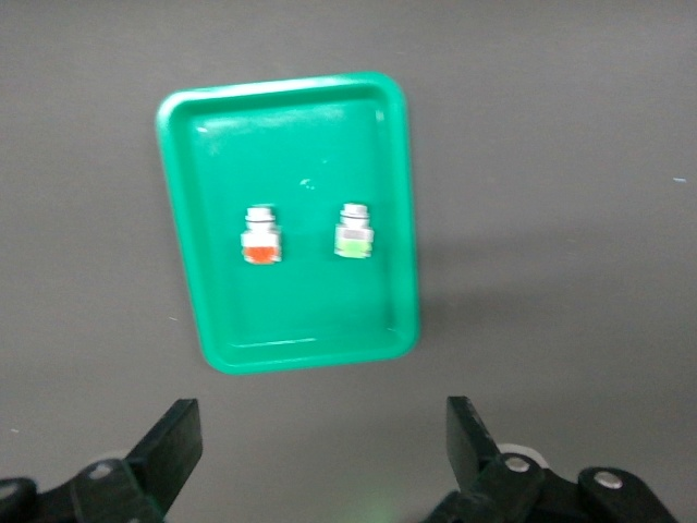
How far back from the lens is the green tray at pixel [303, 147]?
482 millimetres
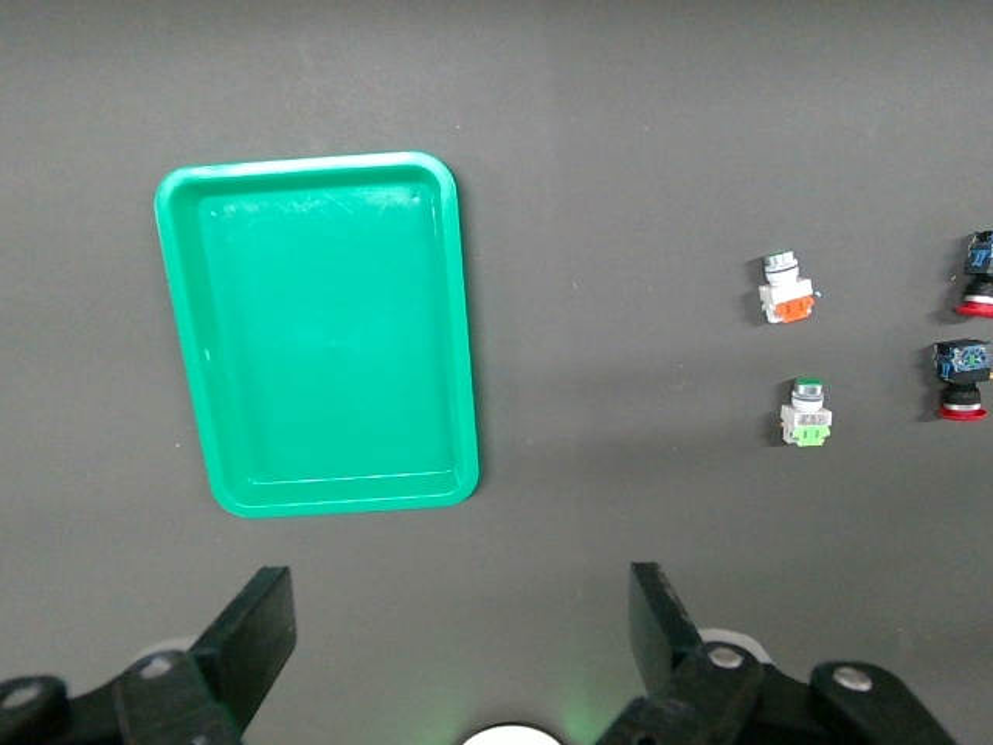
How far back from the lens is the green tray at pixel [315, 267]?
560 millimetres
